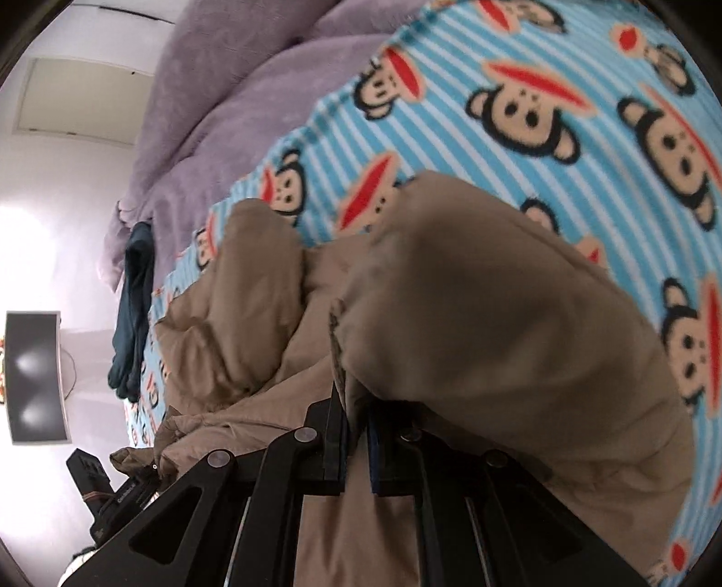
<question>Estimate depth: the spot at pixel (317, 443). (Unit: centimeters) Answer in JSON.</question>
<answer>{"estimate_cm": 7.3}</answer>
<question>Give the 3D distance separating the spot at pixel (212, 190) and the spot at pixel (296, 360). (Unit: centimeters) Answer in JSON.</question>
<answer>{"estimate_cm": 29.5}</answer>
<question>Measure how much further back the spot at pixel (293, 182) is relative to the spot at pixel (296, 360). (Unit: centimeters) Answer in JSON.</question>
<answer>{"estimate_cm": 5.8}</answer>
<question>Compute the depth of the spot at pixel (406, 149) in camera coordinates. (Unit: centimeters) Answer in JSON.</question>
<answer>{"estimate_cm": 18.0}</answer>
